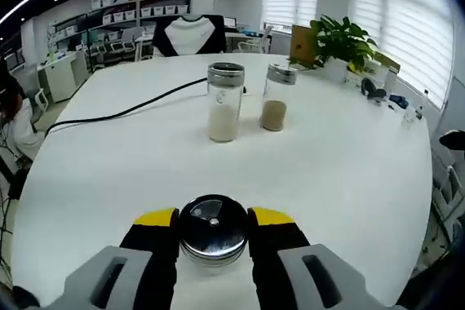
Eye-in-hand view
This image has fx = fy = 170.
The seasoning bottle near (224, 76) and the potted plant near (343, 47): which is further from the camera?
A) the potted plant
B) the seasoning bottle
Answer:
A
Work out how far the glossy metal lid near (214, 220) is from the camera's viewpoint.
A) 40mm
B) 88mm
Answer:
B
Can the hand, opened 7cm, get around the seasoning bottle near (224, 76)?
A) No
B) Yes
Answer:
B
